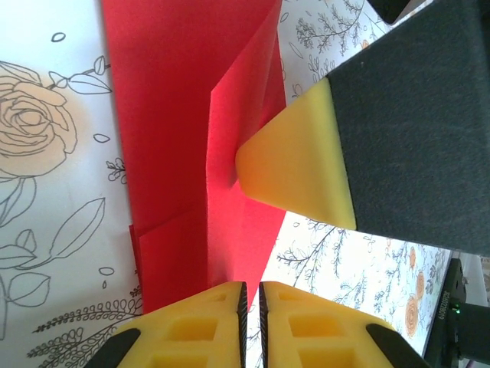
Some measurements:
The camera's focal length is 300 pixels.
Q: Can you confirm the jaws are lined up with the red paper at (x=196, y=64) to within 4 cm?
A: Nope
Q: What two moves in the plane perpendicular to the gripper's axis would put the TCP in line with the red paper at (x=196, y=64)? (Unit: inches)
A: 0.8 in to the left / 2.5 in up
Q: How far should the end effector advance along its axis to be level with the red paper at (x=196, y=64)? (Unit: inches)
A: Approx. 1.9 in
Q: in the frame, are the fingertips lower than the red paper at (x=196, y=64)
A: Yep
